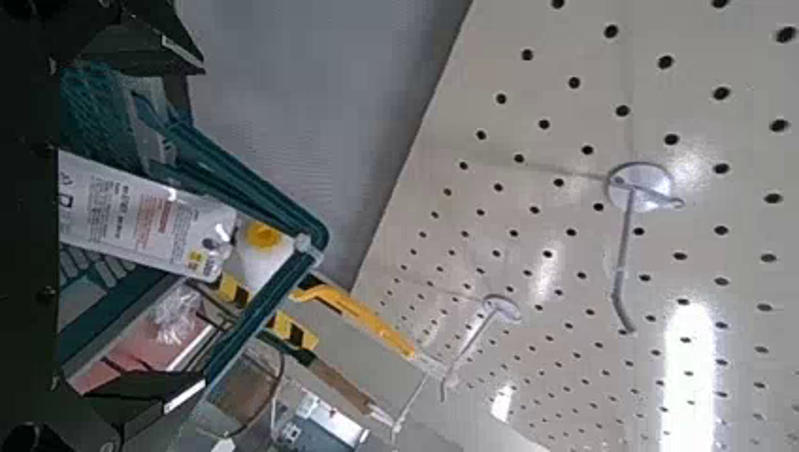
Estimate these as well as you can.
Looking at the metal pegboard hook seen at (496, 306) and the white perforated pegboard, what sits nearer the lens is the white perforated pegboard.
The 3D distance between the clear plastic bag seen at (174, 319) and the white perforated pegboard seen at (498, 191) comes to 97 inches.
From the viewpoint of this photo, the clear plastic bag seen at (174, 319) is 90 inches away.
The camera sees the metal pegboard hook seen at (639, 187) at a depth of 9 inches.
